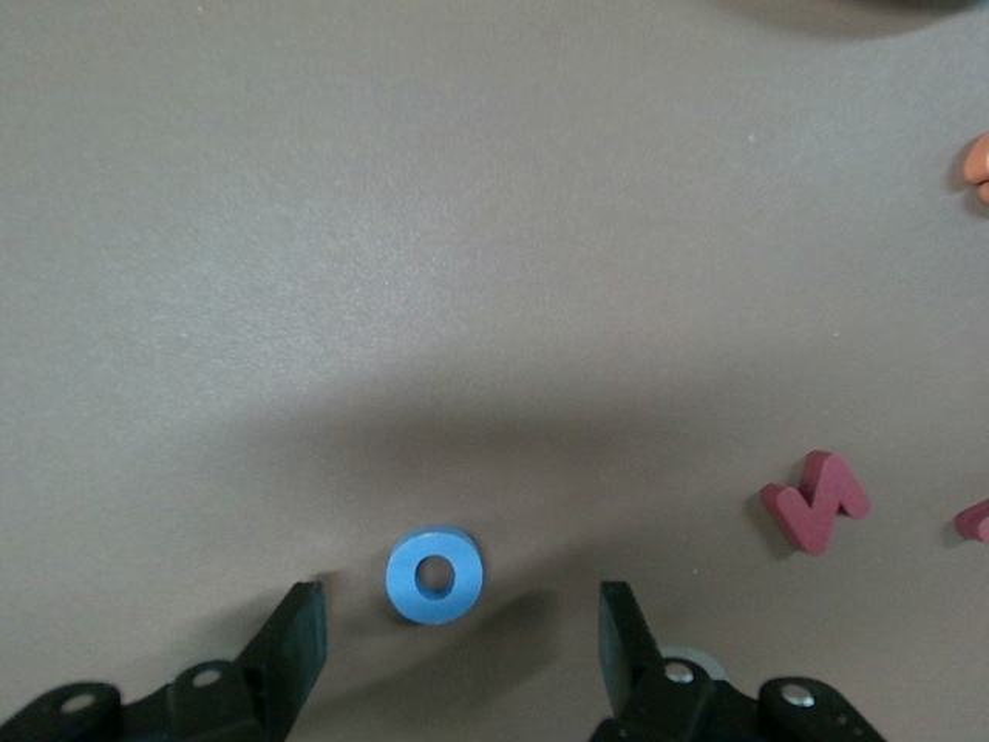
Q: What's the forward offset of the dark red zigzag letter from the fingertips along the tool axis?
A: 0.008 metres.
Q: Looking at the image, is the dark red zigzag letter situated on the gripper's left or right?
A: Right.
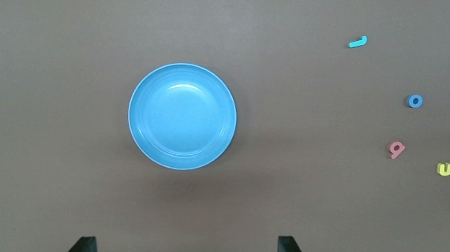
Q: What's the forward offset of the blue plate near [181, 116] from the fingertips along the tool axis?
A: 0.417 metres.
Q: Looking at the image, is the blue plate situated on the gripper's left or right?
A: Left.
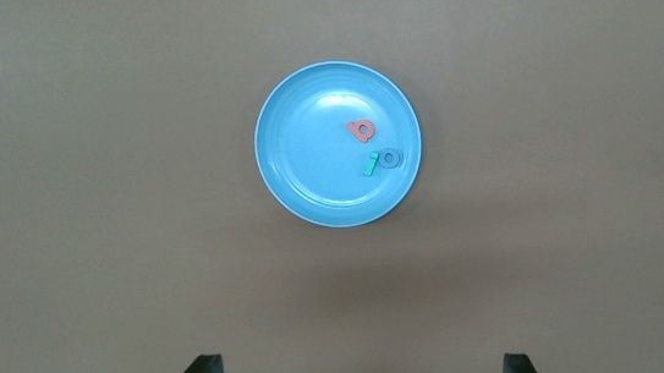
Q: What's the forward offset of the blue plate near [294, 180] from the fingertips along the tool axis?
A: 0.427 metres.
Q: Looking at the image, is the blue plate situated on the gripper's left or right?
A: Left.
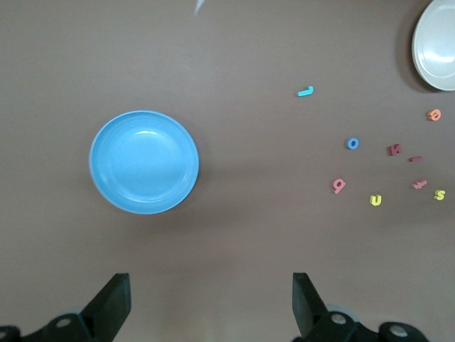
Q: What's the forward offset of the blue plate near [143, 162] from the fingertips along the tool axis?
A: 0.374 metres.
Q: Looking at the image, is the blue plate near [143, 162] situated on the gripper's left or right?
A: Left.
